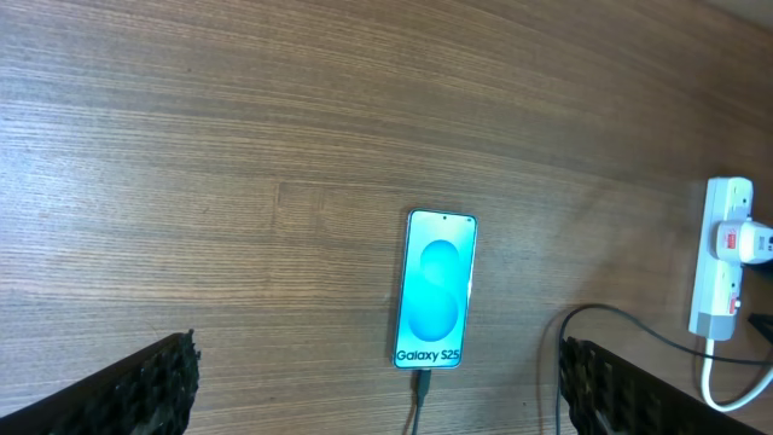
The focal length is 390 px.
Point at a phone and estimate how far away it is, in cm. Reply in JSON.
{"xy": [441, 230], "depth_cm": 36.4}
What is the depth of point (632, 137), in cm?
45.6
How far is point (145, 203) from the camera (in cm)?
28.7
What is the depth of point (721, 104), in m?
0.51
